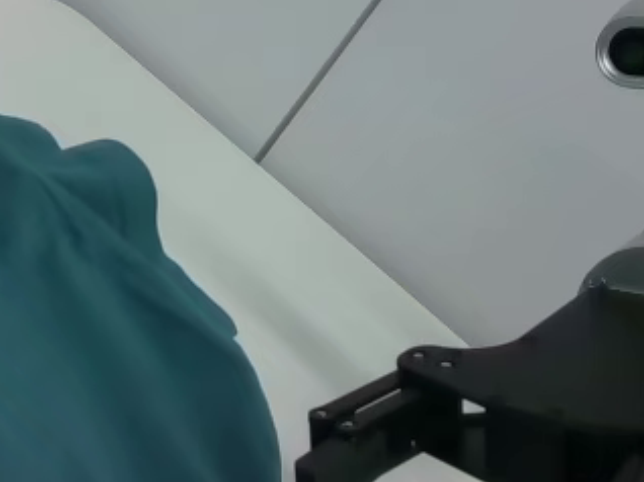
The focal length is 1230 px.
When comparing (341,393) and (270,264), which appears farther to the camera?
(270,264)

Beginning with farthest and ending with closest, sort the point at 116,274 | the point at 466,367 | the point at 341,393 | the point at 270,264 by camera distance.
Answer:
the point at 270,264, the point at 341,393, the point at 116,274, the point at 466,367

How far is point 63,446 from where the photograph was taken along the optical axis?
1.331ft

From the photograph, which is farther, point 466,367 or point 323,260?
point 323,260

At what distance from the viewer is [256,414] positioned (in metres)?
0.481

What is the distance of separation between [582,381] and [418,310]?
466 millimetres

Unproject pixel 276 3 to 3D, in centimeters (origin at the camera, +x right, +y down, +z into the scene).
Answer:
(-3.1, -16.5, 84.8)

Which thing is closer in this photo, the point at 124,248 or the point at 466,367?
the point at 466,367

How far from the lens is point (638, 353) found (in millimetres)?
378

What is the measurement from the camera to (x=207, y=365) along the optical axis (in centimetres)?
50.0

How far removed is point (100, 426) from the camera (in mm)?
431

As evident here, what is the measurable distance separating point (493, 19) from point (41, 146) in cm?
37.3

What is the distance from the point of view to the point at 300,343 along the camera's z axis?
63.4 cm

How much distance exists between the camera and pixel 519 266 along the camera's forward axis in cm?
84.3

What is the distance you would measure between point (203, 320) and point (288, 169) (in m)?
0.354

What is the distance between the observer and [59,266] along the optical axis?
1.631 feet

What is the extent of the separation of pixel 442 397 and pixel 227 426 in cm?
12.9

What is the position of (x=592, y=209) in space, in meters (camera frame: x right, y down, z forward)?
(0.173, -0.021, 0.825)

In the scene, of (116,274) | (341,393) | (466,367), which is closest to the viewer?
(466,367)

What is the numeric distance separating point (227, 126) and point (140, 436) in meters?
0.454

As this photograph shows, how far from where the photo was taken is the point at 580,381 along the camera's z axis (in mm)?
361

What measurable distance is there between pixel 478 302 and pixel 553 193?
0.292 feet

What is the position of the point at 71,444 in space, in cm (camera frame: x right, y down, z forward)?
(-8.3, 6.8, 41.0)
